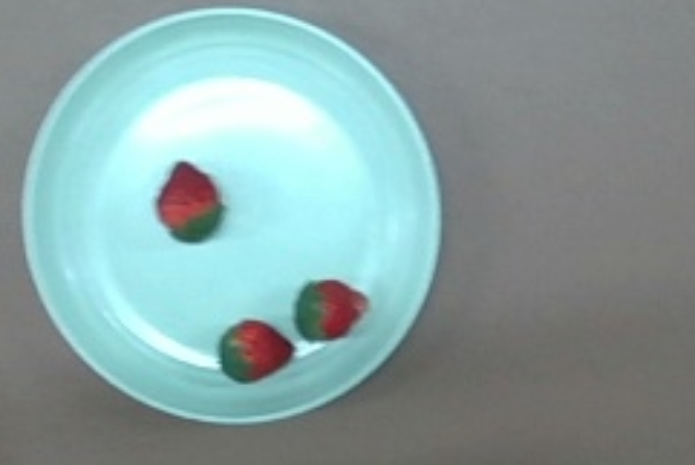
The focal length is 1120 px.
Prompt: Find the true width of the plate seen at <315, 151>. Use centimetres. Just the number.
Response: 19.8

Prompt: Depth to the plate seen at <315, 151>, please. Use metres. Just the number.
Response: 0.545

